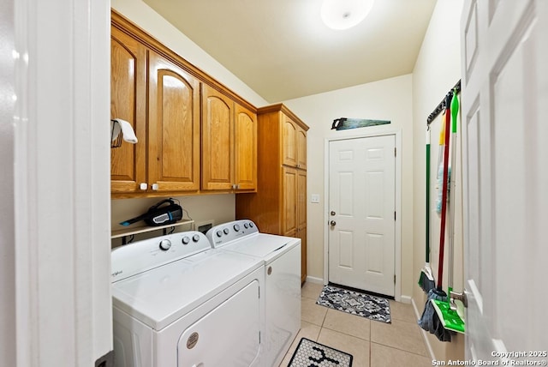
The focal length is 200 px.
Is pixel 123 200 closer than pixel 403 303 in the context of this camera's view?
Yes

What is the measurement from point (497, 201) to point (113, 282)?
155 cm

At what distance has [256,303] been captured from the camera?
4.25ft

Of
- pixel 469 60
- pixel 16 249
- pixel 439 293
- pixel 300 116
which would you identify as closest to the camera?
pixel 16 249

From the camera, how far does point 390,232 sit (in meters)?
2.50

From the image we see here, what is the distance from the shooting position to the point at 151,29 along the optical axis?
1.55 metres

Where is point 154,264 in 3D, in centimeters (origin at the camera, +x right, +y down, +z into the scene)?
(-73, 49, 124)

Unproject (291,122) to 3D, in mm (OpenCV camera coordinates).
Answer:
(210, -731, 2436)

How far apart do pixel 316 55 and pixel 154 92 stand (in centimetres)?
160

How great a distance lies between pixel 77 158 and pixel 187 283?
884 millimetres

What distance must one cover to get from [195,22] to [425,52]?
1967 mm

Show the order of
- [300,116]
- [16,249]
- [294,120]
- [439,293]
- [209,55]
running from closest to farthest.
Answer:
[16,249], [439,293], [209,55], [294,120], [300,116]

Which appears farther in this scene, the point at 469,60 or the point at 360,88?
the point at 360,88

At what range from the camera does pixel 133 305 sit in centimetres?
87

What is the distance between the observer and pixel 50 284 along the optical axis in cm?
36

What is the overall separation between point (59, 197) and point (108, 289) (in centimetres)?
23

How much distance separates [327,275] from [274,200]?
1.48m

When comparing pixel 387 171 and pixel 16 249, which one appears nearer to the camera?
pixel 16 249

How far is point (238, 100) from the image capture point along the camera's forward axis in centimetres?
196

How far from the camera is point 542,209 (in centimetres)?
33

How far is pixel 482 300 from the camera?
0.59 metres

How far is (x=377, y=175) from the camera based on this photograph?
8.39ft

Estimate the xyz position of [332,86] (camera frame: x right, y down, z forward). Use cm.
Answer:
(77, -127, 267)
